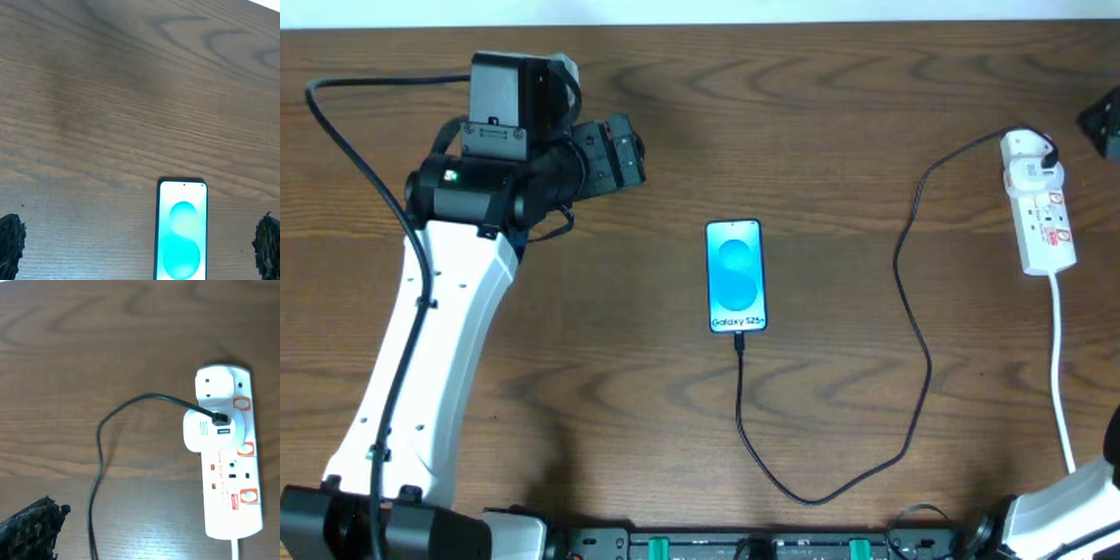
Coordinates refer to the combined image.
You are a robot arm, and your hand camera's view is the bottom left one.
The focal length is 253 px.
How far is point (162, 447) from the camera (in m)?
0.351
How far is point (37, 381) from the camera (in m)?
0.414
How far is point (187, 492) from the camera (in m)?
0.335
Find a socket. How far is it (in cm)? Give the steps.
Pixel: (229, 455)
Edge pixels: (214, 364), (228, 539)
Span in pixels = sqrt((228 - 214)^2 + (539 - 364)^2) = 176 px
Actual span: about 21.1 cm
Distance from the camera = focal length * actual span / span in pixels = 253 * 21.1 / 176 = 30.3 cm
